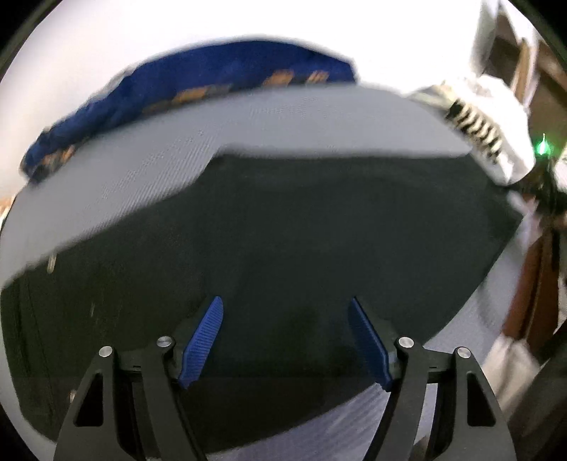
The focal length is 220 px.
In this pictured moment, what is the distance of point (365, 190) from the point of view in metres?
0.224

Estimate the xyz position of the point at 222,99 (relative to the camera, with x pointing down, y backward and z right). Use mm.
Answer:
(-274, -350, -120)

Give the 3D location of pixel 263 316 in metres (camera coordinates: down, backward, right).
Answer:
(0.052, -0.142, -0.014)

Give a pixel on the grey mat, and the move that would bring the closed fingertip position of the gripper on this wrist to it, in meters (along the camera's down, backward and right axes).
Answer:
[149, 167], offset (-0.127, -0.097, -0.170)

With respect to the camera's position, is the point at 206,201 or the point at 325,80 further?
the point at 325,80

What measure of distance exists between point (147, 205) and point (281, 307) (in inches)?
6.45

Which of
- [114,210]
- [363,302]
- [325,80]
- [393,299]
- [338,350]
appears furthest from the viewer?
[325,80]

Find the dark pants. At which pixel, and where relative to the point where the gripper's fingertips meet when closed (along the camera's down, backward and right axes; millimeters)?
[266,248], offset (-28, -40, -14)

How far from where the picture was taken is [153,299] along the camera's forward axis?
0.136 metres

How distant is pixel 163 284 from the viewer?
5.64 inches

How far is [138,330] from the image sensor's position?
12.1 centimetres

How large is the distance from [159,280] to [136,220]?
0.076m

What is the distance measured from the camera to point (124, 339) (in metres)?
0.115

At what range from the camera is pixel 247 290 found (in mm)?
150

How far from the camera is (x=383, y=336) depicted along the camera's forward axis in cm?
7.7

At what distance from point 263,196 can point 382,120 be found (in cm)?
32.7

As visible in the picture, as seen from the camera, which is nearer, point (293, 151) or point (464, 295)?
point (464, 295)

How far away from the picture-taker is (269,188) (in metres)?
0.207

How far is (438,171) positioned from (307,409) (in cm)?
36.0
